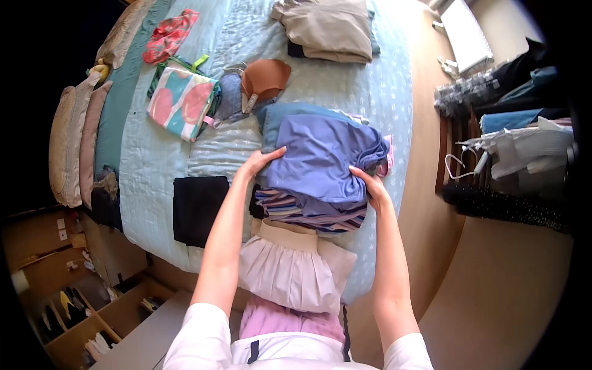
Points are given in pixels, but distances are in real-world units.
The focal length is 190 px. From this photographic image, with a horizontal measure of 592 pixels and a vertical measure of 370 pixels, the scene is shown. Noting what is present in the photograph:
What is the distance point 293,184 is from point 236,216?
5.48 inches

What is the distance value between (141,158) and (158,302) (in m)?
1.410

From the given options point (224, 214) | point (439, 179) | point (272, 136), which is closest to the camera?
point (224, 214)

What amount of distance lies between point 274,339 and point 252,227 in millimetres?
353

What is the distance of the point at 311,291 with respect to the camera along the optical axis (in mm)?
469

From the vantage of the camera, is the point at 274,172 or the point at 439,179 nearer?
the point at 274,172

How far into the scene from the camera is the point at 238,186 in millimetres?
406

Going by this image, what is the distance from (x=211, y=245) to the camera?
0.311 metres

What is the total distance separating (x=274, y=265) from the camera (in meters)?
0.505

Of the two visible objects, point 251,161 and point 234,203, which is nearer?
point 234,203

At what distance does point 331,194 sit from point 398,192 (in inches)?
10.60

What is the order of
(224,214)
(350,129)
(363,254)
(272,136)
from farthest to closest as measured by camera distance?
(363,254)
(272,136)
(350,129)
(224,214)

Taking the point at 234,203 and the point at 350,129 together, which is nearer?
the point at 234,203

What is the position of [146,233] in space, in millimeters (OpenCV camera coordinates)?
(-623, 194, 652)

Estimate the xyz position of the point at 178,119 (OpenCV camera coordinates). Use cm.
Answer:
(-37.3, -24.1, 53.9)

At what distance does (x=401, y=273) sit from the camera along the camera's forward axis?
297 millimetres

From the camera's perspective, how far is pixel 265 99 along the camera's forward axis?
0.532 meters

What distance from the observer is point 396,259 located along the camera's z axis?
31.9cm

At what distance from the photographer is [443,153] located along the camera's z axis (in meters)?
1.016

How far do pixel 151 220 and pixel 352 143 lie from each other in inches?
30.89

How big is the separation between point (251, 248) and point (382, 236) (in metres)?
0.349

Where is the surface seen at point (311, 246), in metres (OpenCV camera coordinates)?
(0.064, 0.154, 0.499)

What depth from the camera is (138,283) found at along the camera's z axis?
127.9 centimetres
